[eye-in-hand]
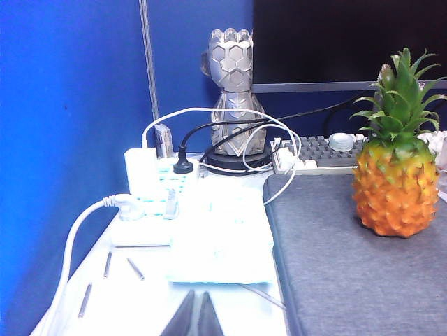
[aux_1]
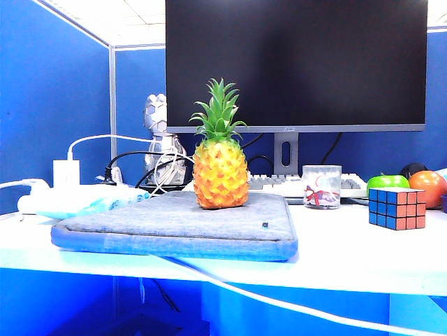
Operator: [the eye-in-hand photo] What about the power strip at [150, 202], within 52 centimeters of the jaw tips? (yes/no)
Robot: yes
